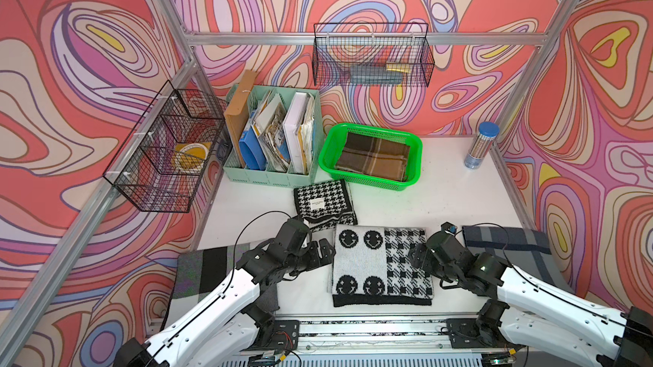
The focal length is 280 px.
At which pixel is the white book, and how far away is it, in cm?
(299, 121), 90.6 cm
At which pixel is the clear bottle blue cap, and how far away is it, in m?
(488, 131), 0.981 m
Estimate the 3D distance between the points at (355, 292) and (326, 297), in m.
0.103
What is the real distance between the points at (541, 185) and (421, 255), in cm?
55.5
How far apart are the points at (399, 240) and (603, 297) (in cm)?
54.6
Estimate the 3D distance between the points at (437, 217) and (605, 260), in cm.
44.5
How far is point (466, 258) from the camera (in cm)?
62.5
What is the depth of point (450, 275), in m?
0.652
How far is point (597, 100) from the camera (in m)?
0.743
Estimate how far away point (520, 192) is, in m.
1.093
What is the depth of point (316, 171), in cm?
110.6
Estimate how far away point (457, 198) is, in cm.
103.2
